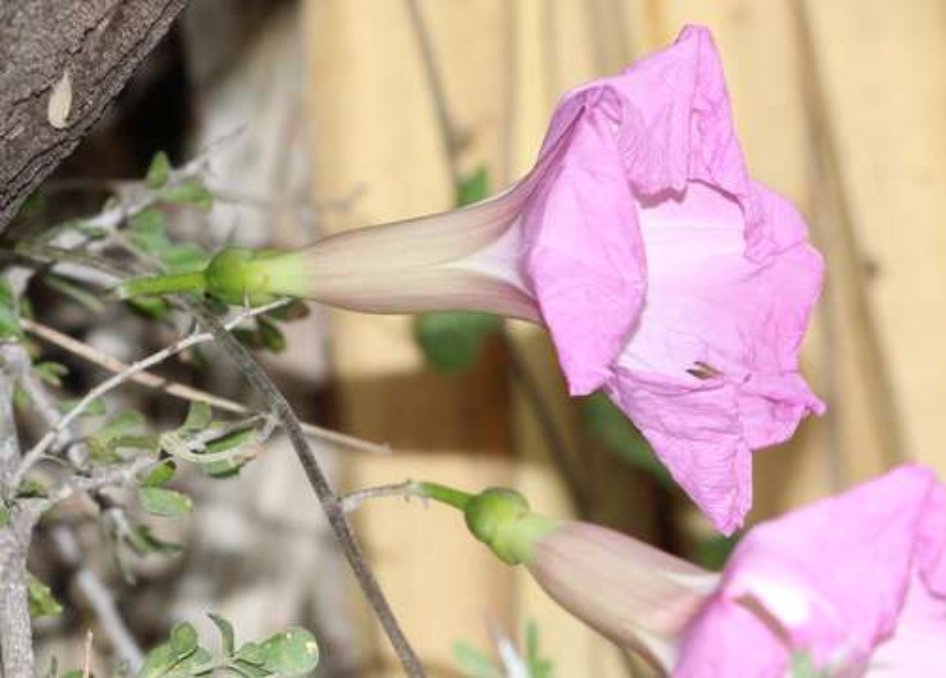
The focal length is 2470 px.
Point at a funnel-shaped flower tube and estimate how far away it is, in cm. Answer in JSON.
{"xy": [613, 272], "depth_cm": 26.4}
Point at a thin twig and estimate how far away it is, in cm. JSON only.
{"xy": [187, 390], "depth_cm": 31.8}
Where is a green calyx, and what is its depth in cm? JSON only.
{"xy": [230, 277], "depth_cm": 29.5}
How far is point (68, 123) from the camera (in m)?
0.270
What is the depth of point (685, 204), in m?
0.289
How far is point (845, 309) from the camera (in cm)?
47.6
